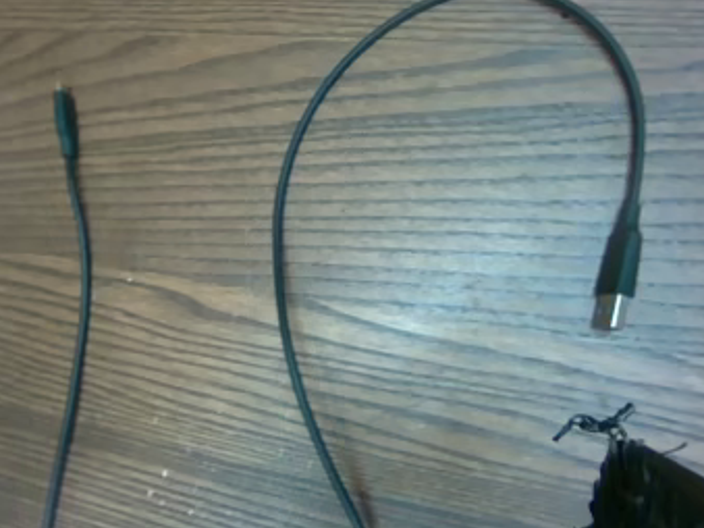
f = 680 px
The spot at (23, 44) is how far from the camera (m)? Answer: 0.337 meters.
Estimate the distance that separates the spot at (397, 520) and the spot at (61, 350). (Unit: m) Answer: 0.168 meters.
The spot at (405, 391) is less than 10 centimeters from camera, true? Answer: No.
